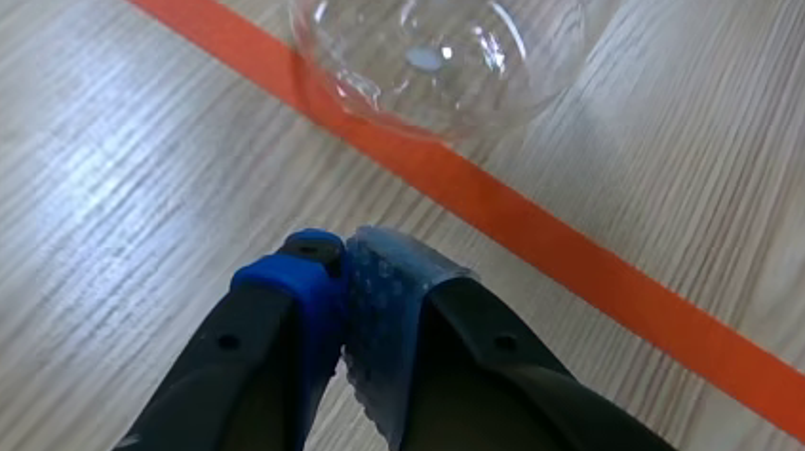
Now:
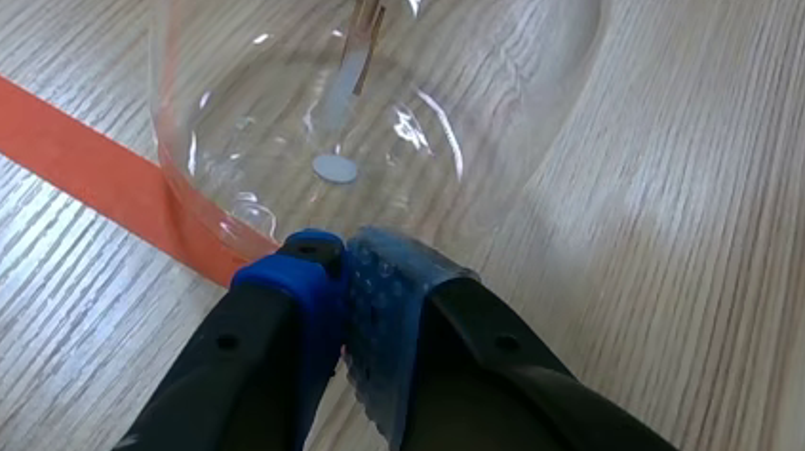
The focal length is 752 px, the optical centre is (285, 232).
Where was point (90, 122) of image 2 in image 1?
[234, 9]
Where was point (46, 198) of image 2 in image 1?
[201, 61]
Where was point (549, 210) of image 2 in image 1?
[593, 105]
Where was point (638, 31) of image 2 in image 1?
out of view
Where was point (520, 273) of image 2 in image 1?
[565, 148]
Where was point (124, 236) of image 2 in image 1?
[260, 93]
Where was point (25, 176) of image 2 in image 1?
[185, 43]
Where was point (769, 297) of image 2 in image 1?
[767, 187]
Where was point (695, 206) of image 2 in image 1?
[714, 114]
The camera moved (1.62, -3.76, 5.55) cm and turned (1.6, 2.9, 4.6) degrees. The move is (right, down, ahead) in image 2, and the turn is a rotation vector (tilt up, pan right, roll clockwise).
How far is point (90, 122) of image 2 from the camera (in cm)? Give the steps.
Same point in image 1: (234, 9)
Lens distortion: small
With the camera's turn undone = (234, 9) rotated by (-1.6, -2.9, -4.6) degrees = (179, 37)
Shift in x = 179 - 90 = 89 px
Pixels from centre = 179 - 285 = -106 px
Depth = (focal length × move right - pixels from centre × move ahead) / shift = (752 × 1.62 - (-106) × 5.55) / 89 = (1218.24 - (-588.3)) / 89 = 1806.54 / 89 = 20.3 cm
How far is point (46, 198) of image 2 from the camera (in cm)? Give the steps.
Same point in image 1: (201, 61)
Lens distortion: small
With the camera's turn undone = (201, 61) rotated by (-1.6, -2.9, -4.6) degrees = (150, 91)
Shift in y = 91 - 198 = -107 px
Pixels from centre = 91 - 232 = -141 px
Depth = (focal length × move down - pixels from centre × move ahead) / shift = (752 × (-3.76) - (-141) × 5.55) / (-107) = (-2827.52 - (-782.55)) / (-107) = -2044.97 / (-107) = 19.1 cm
